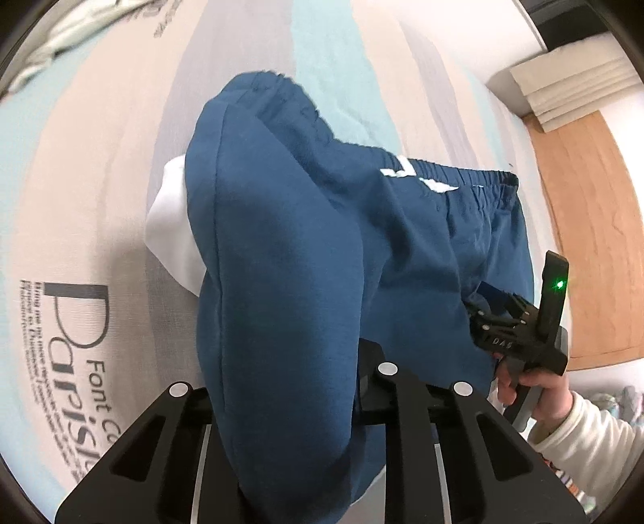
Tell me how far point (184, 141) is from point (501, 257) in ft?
1.338

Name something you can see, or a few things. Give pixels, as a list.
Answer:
- wooden floor [584, 225]
- white garment [173, 238]
- bed sheet [81, 201]

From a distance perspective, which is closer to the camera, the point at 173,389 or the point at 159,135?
the point at 173,389

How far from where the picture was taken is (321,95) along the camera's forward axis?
0.249 meters

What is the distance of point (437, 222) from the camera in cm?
20.9

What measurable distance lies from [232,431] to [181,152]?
208mm

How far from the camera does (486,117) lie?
0.561 meters

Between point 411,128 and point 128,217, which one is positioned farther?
point 411,128

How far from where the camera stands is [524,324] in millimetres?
159

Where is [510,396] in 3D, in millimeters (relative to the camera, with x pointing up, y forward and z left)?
(-133, 169, -194)

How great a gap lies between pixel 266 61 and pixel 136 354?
33.9cm

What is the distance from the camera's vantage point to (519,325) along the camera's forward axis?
161mm

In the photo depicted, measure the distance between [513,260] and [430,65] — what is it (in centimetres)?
53.0

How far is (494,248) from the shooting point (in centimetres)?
27.7

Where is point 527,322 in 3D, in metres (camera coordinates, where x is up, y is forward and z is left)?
(-0.051, 0.159, -0.186)

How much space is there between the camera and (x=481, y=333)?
17.4 centimetres

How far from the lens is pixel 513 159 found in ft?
2.053

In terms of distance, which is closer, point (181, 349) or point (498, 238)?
point (181, 349)
